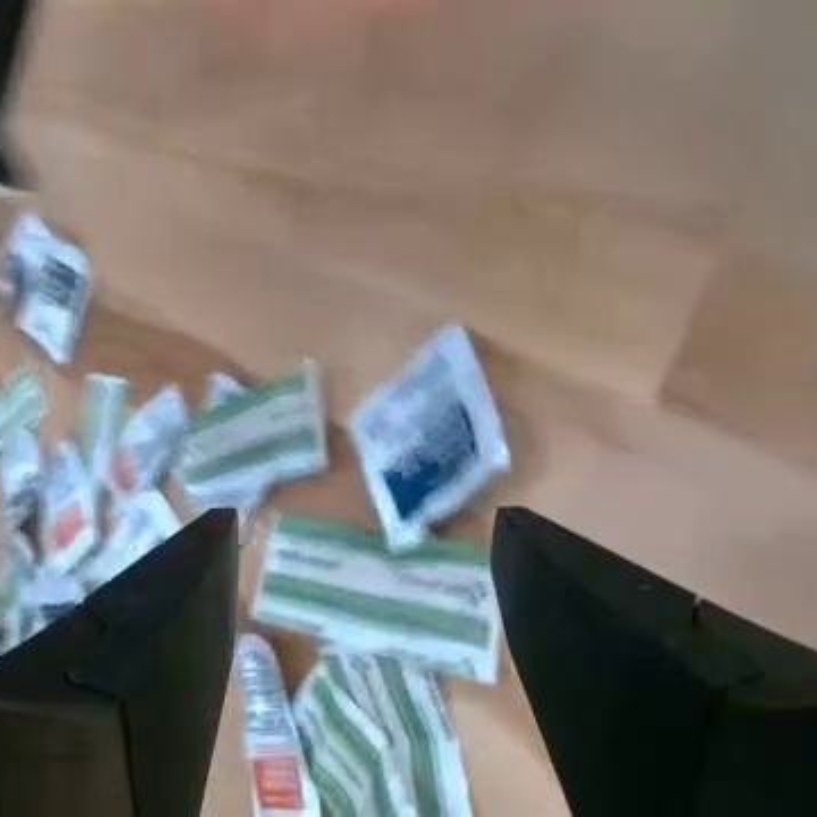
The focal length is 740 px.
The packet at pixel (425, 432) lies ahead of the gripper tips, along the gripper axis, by 99 mm.
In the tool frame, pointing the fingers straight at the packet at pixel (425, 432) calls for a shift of 24 mm right and 25 mm down.
